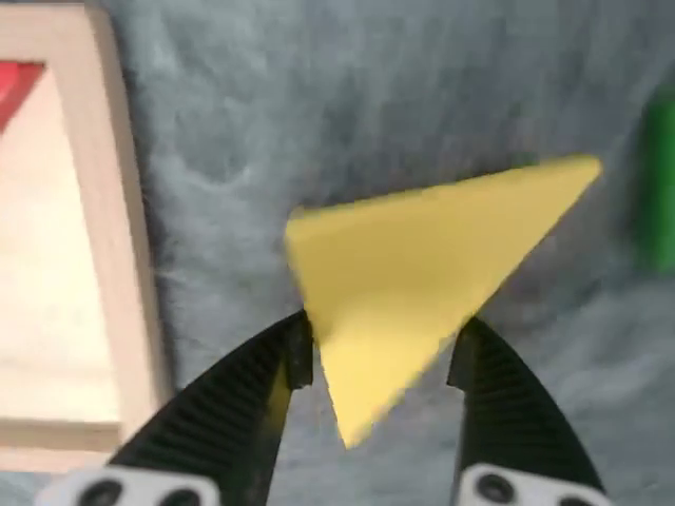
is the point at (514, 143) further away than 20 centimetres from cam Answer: No.
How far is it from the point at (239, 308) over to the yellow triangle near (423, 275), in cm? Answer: I'd say 5.1 centimetres.
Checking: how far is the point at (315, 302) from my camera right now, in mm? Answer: I'd say 119 millimetres.
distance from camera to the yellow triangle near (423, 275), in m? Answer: It's about 0.114 metres away.
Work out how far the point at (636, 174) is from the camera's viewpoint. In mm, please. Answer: Close to 109 millimetres.
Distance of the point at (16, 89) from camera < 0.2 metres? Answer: Yes.
